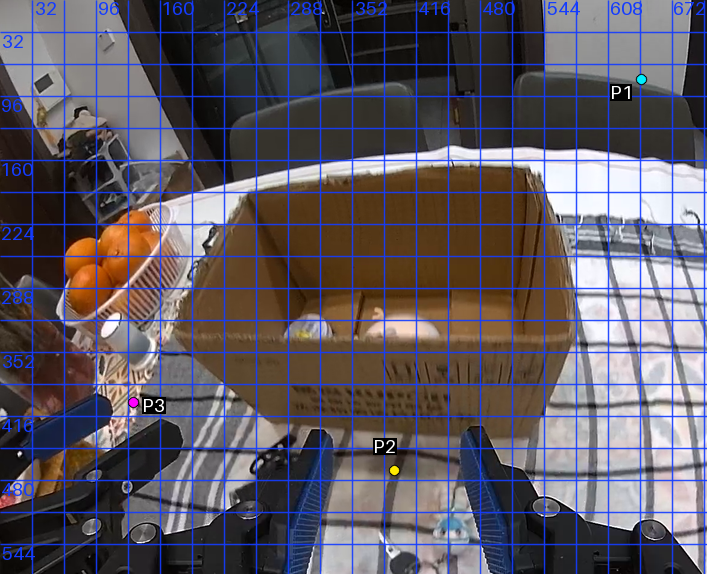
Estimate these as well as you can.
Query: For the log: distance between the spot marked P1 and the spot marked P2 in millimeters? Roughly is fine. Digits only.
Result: 1537
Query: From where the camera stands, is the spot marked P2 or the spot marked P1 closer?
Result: spot marked P2
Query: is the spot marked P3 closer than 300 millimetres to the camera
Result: No
